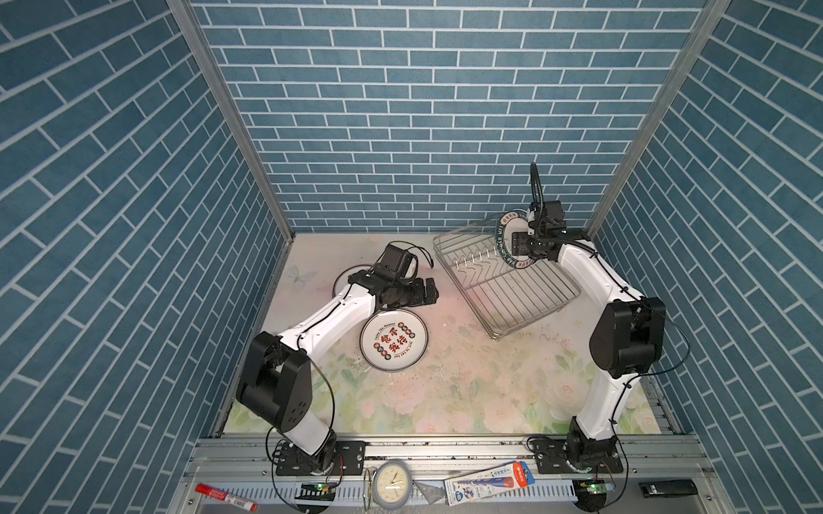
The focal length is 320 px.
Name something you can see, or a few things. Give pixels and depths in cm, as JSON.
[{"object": "metal wire dish rack", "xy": [504, 296], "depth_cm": 103.2}]
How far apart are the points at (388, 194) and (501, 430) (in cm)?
81.6
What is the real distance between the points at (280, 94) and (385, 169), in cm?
35.8
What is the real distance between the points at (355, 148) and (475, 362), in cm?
74.6
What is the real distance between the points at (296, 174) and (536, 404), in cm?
101.8
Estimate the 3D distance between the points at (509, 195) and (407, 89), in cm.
49.7
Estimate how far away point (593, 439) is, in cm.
64.2
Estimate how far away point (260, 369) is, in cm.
45.1
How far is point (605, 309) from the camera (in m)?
0.517
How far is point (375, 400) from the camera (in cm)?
84.3
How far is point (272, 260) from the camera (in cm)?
116.9
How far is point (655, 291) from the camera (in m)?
0.920
